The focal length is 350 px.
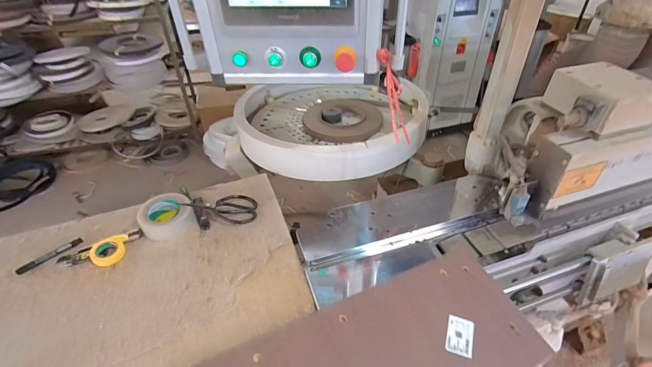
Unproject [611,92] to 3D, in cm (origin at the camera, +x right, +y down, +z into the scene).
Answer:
(55.6, -17.7, 64.5)

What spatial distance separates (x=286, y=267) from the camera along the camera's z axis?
77.1 cm

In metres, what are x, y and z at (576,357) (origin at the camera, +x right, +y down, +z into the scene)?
(1.138, 0.790, 1.491)

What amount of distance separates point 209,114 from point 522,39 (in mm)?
2400

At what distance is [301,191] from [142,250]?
156.4 cm

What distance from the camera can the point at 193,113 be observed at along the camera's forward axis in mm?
2750

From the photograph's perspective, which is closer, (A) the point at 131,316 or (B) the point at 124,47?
(A) the point at 131,316

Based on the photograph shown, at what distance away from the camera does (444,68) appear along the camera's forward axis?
2341 millimetres

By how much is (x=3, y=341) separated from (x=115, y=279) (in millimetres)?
198

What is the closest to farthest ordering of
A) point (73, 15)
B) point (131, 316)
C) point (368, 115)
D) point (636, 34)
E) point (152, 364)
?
point (152, 364) → point (131, 316) → point (636, 34) → point (368, 115) → point (73, 15)

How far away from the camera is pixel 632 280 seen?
0.914 m

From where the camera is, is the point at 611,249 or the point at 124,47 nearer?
the point at 611,249

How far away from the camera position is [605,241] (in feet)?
2.812

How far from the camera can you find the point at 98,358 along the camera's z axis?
25.38 inches

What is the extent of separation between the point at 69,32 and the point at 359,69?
7.489ft

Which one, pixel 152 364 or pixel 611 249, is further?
pixel 611 249

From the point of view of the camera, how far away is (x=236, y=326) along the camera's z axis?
0.671 metres

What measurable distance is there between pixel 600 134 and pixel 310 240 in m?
0.644

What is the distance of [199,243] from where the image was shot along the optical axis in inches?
33.39

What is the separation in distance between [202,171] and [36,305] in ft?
6.121

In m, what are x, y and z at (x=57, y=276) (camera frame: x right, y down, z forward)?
(-0.592, 0.205, 0.799)

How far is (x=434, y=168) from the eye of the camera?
108.3cm

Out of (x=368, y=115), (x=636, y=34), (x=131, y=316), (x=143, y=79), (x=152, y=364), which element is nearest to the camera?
(x=152, y=364)
